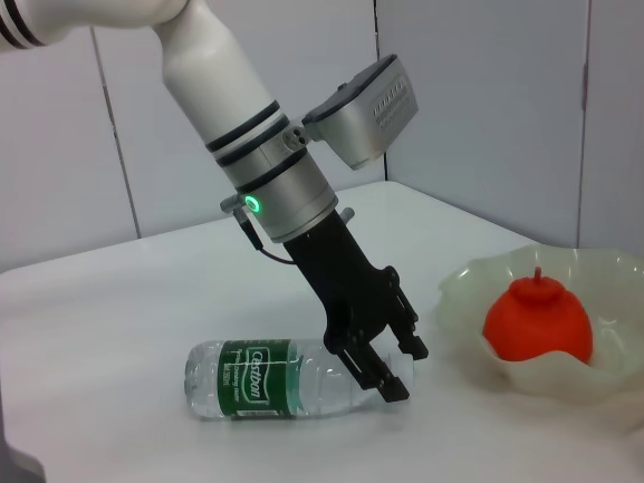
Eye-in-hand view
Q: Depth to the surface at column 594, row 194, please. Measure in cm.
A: Maybe 73 cm.
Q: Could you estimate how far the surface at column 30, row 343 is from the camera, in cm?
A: It's about 70 cm away.
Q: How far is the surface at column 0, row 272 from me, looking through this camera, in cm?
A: 90 cm from the camera.
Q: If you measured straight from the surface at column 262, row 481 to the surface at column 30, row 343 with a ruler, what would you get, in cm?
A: About 35 cm, straight-line.
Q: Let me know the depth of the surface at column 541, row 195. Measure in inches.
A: I'd say 31 in.
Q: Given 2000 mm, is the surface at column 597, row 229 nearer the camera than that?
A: Yes
